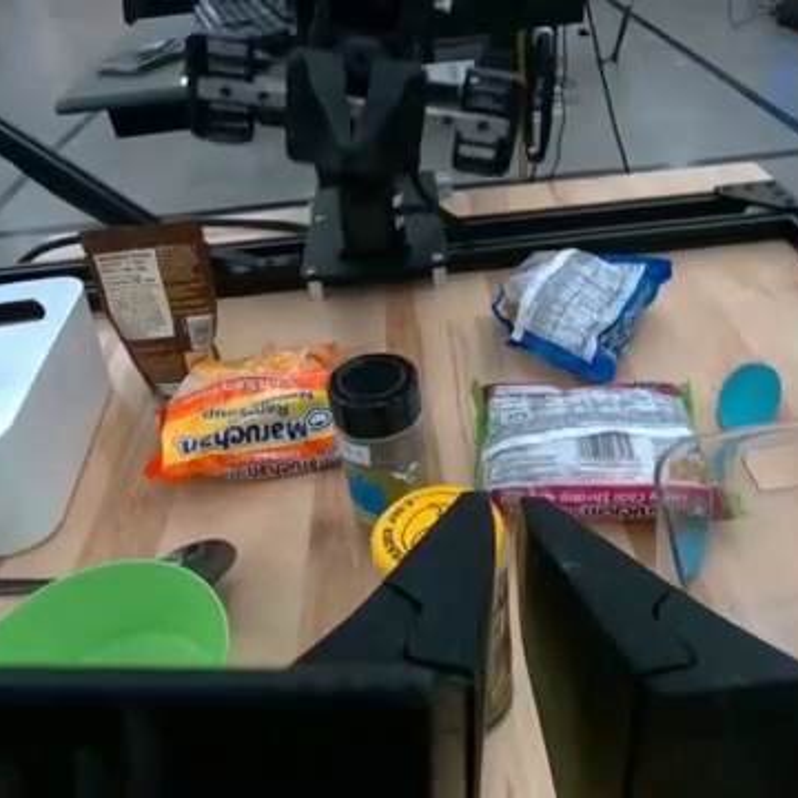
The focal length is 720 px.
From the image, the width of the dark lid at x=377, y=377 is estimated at 4.1 cm.
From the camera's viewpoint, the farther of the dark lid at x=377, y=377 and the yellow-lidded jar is the dark lid.
